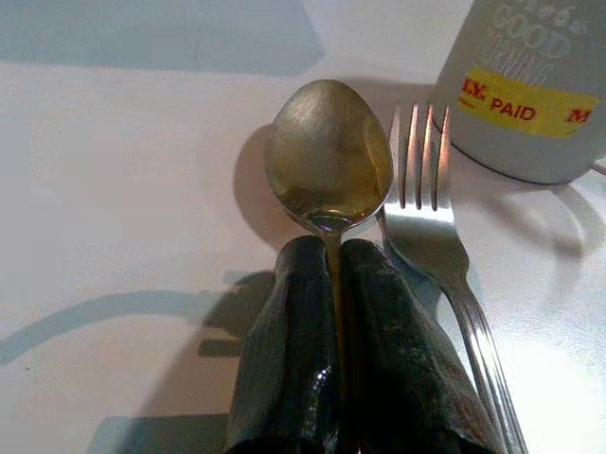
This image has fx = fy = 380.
From the viewpoint of this photo, the fork @ <428, 208> is 132mm away.
The camera is separated from the spot at <588, 185> by 164mm.
Along the camera's viewing axis, the metal spoon @ <328, 155> is 126mm out.
Between the spot at <263, 282> and the spot at <114, 122>, the one lying at greater depth is the spot at <114, 122>.
Ranking the spot at <149, 298> and the spot at <571, 233> by depth, the farther comes out as the spot at <571, 233>.
The range from the camera to the spot at <169, 335> is 97mm.
